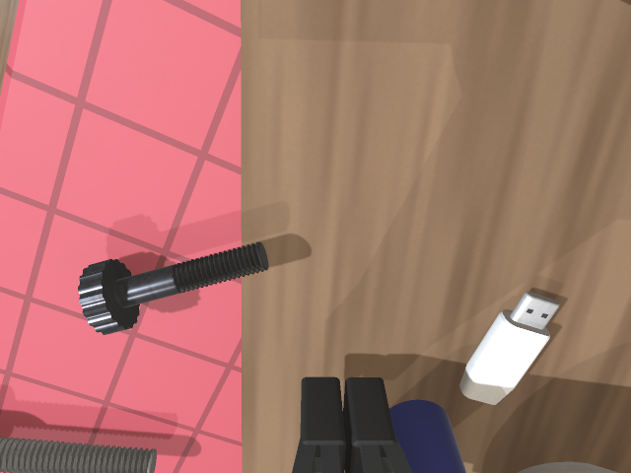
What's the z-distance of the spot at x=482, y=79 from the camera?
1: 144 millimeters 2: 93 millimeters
2
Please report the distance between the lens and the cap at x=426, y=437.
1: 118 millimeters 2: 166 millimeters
1
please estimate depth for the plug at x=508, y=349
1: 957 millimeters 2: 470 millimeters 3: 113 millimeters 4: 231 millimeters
3
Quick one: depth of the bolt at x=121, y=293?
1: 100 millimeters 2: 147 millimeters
1
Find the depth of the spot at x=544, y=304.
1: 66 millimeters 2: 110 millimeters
2
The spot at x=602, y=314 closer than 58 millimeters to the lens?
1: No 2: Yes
1
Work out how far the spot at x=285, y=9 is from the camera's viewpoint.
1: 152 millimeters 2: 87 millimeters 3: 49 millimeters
2
